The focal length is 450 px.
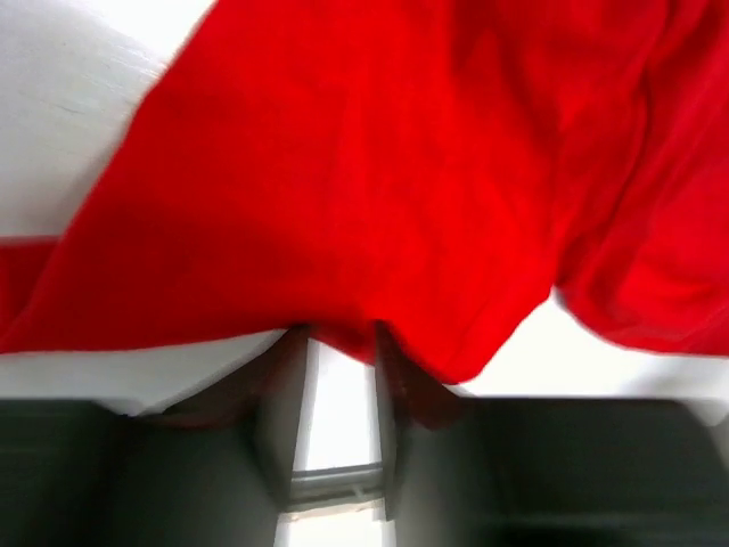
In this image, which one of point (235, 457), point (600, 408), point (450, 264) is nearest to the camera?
point (600, 408)

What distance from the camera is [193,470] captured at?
0.224 ft

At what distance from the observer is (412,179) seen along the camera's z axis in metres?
0.142

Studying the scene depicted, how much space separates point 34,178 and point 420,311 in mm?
130

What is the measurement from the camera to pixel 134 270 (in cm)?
11.4

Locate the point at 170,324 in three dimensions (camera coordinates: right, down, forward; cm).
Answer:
(-5.3, 1.3, 12.6)

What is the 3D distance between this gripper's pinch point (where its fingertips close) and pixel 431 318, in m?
0.049

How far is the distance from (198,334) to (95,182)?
0.051 metres

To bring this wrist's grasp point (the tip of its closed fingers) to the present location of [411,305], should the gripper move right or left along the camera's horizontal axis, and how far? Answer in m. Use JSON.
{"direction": "right", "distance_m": 0.027}

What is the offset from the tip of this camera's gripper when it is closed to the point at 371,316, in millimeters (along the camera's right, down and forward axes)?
(11, -3, 16)

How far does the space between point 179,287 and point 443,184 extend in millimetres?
89

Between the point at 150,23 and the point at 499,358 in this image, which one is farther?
the point at 499,358

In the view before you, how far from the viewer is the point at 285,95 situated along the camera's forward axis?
0.111 metres

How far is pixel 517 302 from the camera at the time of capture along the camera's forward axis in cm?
20.7

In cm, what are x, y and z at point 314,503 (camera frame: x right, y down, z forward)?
(-2.2, 12.0, 23.6)

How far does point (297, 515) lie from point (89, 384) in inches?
5.51

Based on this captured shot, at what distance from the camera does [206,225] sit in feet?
0.386

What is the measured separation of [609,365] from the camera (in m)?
0.318

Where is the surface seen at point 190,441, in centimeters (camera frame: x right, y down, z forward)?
(-2.5, 2.5, 6.7)

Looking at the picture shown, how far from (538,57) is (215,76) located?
9.7 cm

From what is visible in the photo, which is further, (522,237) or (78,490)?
(522,237)

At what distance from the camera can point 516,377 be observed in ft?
0.852

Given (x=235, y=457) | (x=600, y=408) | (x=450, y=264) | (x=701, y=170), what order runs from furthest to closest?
(x=701, y=170) → (x=450, y=264) → (x=235, y=457) → (x=600, y=408)

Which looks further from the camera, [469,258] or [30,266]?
[469,258]

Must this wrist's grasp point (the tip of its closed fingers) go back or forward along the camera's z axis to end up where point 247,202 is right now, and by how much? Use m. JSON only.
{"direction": "back", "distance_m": 0.030}

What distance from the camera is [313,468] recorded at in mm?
217

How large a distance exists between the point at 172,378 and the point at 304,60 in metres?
0.104
